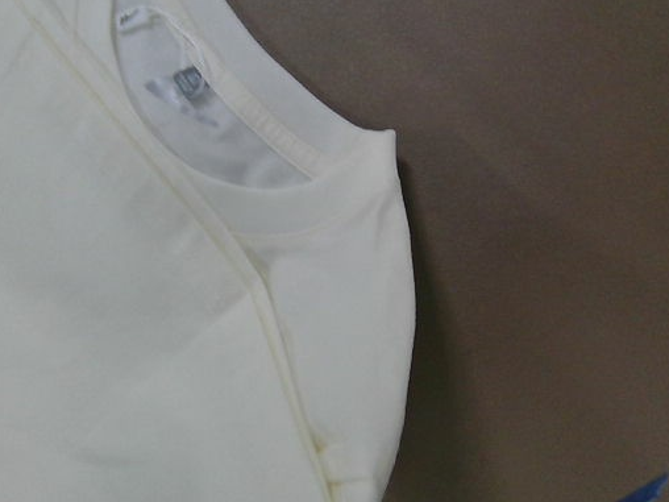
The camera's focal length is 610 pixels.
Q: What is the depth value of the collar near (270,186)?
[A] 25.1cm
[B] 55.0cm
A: A
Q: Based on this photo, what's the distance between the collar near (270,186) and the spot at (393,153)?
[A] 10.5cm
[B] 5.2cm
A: B
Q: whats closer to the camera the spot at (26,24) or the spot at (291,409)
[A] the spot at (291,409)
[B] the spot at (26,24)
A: A
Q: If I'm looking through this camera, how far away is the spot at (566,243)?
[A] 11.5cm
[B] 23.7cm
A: B
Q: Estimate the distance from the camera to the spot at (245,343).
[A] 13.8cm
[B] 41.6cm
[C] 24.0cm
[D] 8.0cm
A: C
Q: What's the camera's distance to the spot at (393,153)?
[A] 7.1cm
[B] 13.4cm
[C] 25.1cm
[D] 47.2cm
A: C
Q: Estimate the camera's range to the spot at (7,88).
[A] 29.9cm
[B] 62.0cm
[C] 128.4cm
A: A
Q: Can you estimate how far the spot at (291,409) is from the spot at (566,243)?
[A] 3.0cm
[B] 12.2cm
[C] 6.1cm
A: B
